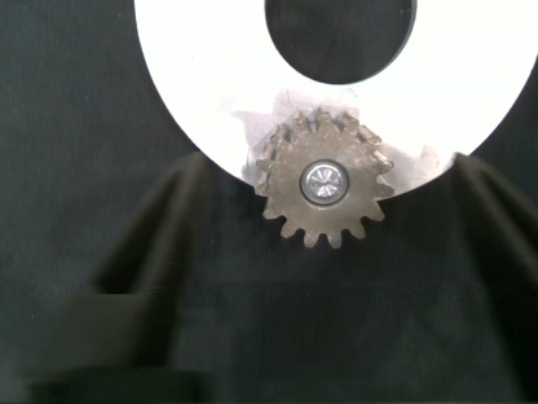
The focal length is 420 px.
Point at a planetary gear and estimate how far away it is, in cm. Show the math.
Position in the image: (322, 192)
Endpoints: (321, 235), (327, 111)
Span in pixels = √((327 - 321)² + (235 - 111)²) = 124 px
Real span ≈ 3.6 cm
Depth = focal length × real span / span in pixels = 420 × 3.6 / 124 = 12.2 cm
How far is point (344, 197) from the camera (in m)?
0.122
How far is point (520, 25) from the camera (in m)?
0.138
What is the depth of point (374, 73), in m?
0.150
